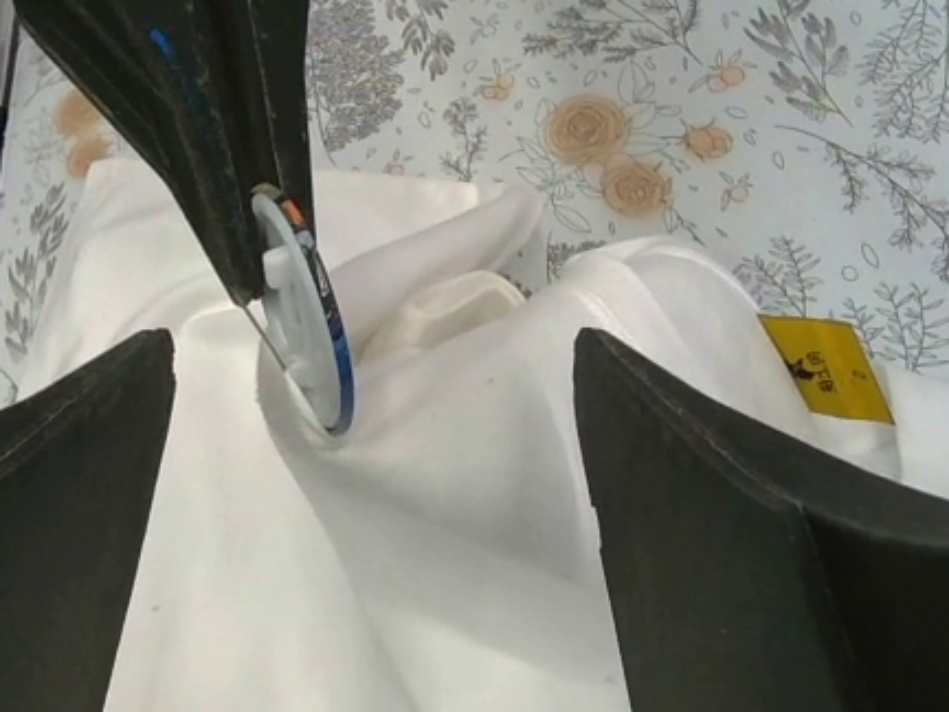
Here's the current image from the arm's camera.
fingertips to the yellow tag, forward component along the approach axis only (centimeters)? A rough figure will do. Number only. Answer: 6
Left or right of the gripper: the yellow tag? Answer: right
